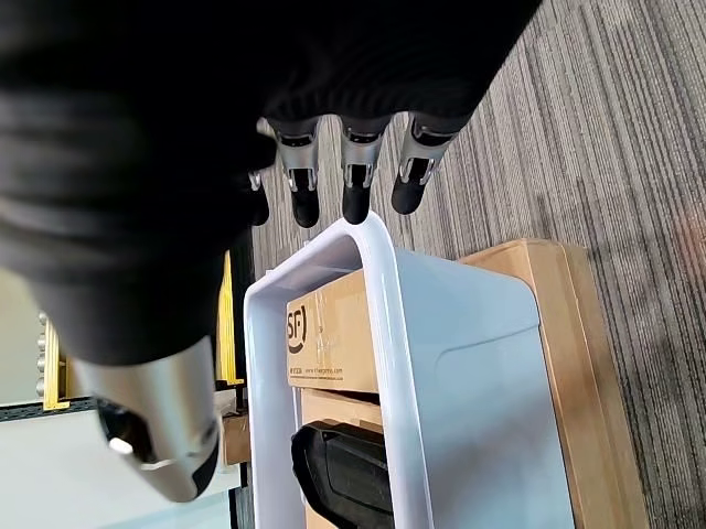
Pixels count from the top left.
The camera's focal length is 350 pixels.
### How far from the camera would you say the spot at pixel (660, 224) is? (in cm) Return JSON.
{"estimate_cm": 45.5}

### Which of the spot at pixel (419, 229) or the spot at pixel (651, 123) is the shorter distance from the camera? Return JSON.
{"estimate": "spot at pixel (651, 123)"}

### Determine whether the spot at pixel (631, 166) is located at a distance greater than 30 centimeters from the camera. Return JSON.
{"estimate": true}

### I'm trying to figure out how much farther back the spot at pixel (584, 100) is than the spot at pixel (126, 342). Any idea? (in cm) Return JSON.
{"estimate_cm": 45.8}

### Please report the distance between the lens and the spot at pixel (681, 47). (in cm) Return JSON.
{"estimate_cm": 43.2}

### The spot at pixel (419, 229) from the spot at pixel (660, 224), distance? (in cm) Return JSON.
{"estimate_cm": 39.1}

